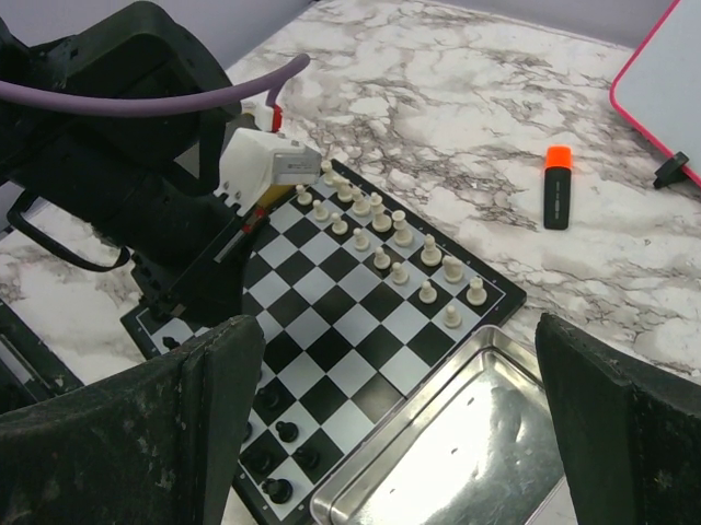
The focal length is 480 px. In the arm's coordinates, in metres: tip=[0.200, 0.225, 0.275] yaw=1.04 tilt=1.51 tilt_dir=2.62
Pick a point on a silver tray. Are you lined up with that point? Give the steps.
Silver tray: at (457, 464)
Spot straight below the gripper: (452, 494)
Gap right in the picture ~ 0.006 m
Gap up in the picture ~ 0.022 m
Picture right, in the arm's axes = (cos(yaw), sin(yaw)) = (cos(1.04), sin(1.04)) = (0.506, 0.862)
Picture up, in the arm's axes = (-sin(yaw), cos(yaw)) = (-0.862, 0.506)
Move = gap right * picture right + gap up * picture up = 0.006 * (0.506, 0.862) + 0.022 * (-0.862, 0.506) = (-0.016, 0.016) m
Goal = tip + move = (0.200, 0.225) + (-0.016, 0.016) = (0.184, 0.241) m
Distance to move = sqrt((-0.016)**2 + 0.016**2) = 0.023 m
Lined up (within 0.02 m)? 0.023 >= 0.02, so no
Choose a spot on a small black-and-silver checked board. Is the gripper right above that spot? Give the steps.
Small black-and-silver checked board: at (357, 338)
Spot straight below the gripper: (452, 494)
Gap right in the picture ~ -0.075 m
Gap up in the picture ~ 0.126 m
Picture right, in the arm's axes = (cos(yaw), sin(yaw)) = (cos(1.04), sin(1.04)) = (0.506, 0.862)
Picture up, in the arm's axes = (-sin(yaw), cos(yaw)) = (-0.862, 0.506)
Move = gap right * picture right + gap up * picture up = -0.075 * (0.506, 0.862) + 0.126 * (-0.862, 0.506) = (-0.147, -0.001) m
Goal = tip + move = (0.200, 0.225) + (-0.147, -0.001) = (0.053, 0.224) m
Distance to move = sqrt((-0.147)**2 + (-0.001)**2) = 0.147 m
Lined up (within 0.02 m)? 0.147 >= 0.02, so no
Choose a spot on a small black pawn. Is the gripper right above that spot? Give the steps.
Small black pawn: at (276, 487)
Spot straight below the gripper: (452, 494)
Gap right in the picture ~ -0.124 m
Gap up in the picture ~ 0.002 m
Picture right, in the arm's axes = (cos(yaw), sin(yaw)) = (cos(1.04), sin(1.04)) = (0.506, 0.862)
Picture up, in the arm's axes = (-sin(yaw), cos(yaw)) = (-0.862, 0.506)
Move = gap right * picture right + gap up * picture up = -0.124 * (0.506, 0.862) + 0.002 * (-0.862, 0.506) = (-0.064, -0.106) m
Goal = tip + move = (0.200, 0.225) + (-0.064, -0.106) = (0.136, 0.119) m
Distance to move = sqrt((-0.064)**2 + (-0.106)**2) = 0.124 m
Lined up (within 0.02 m)? 0.124 >= 0.02, so no
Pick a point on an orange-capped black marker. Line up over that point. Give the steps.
Orange-capped black marker: at (556, 174)
Spot straight below the gripper: (452, 494)
Gap right in the picture ~ 0.127 m
Gap up in the picture ~ 0.299 m
Picture right, in the arm's axes = (cos(yaw), sin(yaw)) = (cos(1.04), sin(1.04)) = (0.506, 0.862)
Picture up, in the arm's axes = (-sin(yaw), cos(yaw)) = (-0.862, 0.506)
Move = gap right * picture right + gap up * picture up = 0.127 * (0.506, 0.862) + 0.299 * (-0.862, 0.506) = (-0.193, 0.261) m
Goal = tip + move = (0.200, 0.225) + (-0.193, 0.261) = (0.007, 0.486) m
Distance to move = sqrt((-0.193)**2 + 0.261**2) = 0.325 m
Already lined up (within 0.02 m)? 0.325 >= 0.02, so no
